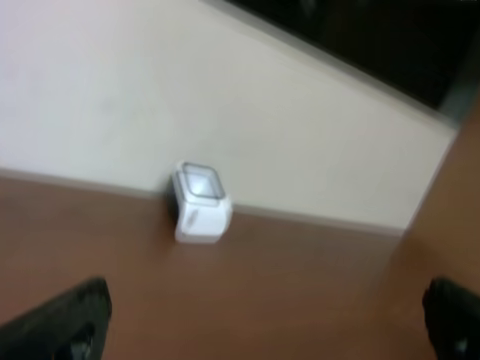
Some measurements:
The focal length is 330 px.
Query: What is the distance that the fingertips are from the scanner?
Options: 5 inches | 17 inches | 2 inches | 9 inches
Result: 17 inches
